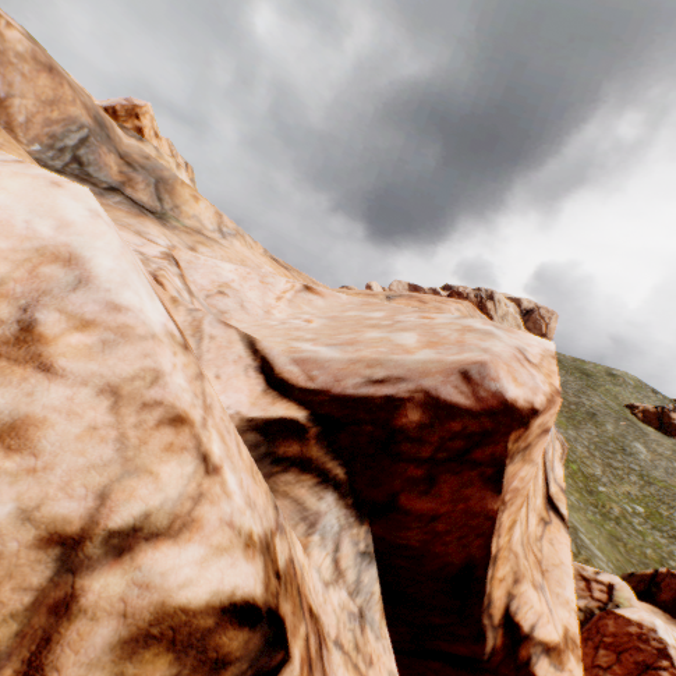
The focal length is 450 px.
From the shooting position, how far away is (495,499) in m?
6.07

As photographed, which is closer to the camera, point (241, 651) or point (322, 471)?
point (241, 651)

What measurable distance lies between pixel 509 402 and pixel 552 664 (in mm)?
5170

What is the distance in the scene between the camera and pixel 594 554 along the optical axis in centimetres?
2823

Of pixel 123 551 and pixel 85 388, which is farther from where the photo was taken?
pixel 85 388

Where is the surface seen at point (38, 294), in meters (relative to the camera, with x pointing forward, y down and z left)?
(3.52, -0.31, 2.26)

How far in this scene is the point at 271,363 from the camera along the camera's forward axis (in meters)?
6.78

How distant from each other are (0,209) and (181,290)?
13.7 ft

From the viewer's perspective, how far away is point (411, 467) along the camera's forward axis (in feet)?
20.0

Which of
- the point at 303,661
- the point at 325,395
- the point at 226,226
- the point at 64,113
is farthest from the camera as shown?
the point at 226,226

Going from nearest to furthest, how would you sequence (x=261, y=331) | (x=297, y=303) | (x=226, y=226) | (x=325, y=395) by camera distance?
(x=325, y=395) < (x=261, y=331) < (x=297, y=303) < (x=226, y=226)

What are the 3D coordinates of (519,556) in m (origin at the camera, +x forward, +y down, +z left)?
(7.41, 3.87, -3.20)

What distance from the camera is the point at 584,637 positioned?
18.7 metres

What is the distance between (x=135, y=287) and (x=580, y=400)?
78.5m

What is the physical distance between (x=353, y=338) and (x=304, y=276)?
33.3ft

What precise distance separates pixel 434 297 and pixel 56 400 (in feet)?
51.4

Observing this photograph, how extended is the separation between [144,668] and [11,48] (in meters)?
14.5

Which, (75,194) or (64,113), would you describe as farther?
(64,113)

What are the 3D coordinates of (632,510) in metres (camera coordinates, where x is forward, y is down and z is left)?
(40.09, 16.55, -28.07)

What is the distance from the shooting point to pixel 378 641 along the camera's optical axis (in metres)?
5.33

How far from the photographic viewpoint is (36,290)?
352 cm

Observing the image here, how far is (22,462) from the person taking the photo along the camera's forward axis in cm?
293

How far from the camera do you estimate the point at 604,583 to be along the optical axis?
22681mm
